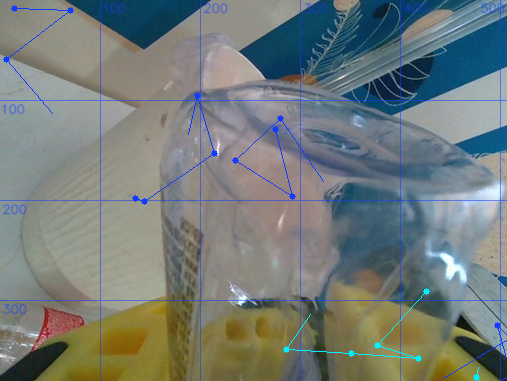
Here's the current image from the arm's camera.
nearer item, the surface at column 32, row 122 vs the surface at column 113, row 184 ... surface at column 113, row 184
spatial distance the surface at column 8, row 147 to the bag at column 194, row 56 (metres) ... 0.291
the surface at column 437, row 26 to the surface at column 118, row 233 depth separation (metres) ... 0.360
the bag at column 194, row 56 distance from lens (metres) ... 0.265
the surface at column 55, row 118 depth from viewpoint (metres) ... 0.458
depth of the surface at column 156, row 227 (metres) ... 0.262
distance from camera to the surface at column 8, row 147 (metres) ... 0.388
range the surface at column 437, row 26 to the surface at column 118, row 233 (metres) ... 0.733
